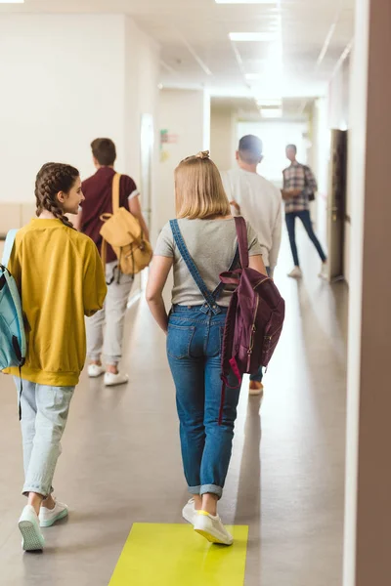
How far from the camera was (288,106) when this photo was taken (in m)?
25.2

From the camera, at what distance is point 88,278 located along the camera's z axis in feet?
11.2

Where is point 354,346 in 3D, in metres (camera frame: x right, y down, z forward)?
(0.34, 0.12, 1.91)

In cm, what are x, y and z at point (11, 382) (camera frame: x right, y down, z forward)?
(-129, 62, 614)

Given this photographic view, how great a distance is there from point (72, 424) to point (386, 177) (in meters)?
3.55

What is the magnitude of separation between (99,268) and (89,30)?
619cm

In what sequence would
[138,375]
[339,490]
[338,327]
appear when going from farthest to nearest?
1. [338,327]
2. [138,375]
3. [339,490]

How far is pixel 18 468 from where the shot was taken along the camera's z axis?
4262mm

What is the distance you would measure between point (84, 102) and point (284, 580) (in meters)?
6.92

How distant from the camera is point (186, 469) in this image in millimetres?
3529

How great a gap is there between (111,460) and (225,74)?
41.1 feet

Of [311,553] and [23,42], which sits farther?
[23,42]

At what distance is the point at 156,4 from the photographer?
28.3 feet

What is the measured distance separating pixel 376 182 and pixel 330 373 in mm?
4651

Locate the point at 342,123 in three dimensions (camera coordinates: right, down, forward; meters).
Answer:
(2.29, -2.63, 13.66)

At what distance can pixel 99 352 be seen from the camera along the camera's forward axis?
615 centimetres

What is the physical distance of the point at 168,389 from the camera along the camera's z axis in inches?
232

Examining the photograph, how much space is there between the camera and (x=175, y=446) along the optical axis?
4.63m

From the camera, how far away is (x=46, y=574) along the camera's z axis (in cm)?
314

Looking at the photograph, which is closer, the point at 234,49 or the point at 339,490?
the point at 339,490

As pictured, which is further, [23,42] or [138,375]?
[23,42]

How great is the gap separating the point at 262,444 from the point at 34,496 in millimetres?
1665

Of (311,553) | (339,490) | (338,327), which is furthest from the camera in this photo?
(338,327)
